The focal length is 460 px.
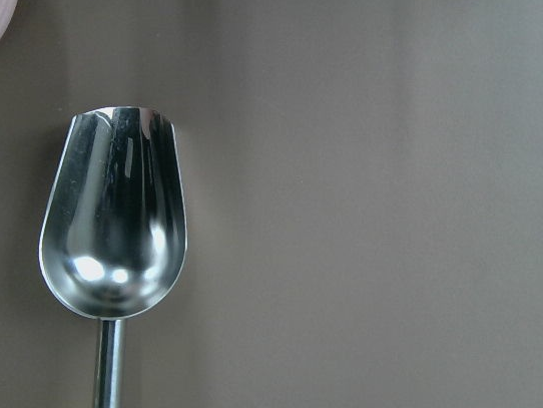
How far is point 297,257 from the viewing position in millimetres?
356

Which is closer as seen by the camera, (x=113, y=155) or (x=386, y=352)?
(x=113, y=155)

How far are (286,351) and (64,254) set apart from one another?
179 mm

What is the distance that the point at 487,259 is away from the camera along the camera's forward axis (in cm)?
36.3

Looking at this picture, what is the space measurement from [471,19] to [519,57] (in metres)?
0.047

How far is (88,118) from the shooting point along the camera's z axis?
322 millimetres

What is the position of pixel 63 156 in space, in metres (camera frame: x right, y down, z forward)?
(-0.142, -0.032, 0.318)

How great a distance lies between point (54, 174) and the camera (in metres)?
0.343

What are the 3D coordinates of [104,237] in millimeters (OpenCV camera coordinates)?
(-117, 23, 325)

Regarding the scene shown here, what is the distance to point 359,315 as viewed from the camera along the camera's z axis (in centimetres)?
36.1

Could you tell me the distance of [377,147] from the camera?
1.155 ft

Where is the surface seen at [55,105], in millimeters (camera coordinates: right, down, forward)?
(-157, -72, 339)

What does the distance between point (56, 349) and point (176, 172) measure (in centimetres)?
16.8

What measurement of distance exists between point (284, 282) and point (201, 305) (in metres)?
0.066

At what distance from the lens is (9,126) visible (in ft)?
1.113

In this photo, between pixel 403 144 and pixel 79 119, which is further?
pixel 403 144

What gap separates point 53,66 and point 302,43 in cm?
18.1

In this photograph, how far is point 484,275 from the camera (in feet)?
1.192

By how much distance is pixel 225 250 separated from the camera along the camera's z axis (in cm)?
35.3

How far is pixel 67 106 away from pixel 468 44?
0.300m

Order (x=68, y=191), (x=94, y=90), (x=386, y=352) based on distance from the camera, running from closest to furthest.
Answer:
(x=68, y=191) → (x=94, y=90) → (x=386, y=352)

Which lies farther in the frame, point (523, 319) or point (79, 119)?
point (523, 319)

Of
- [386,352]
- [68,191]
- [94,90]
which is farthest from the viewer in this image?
[386,352]
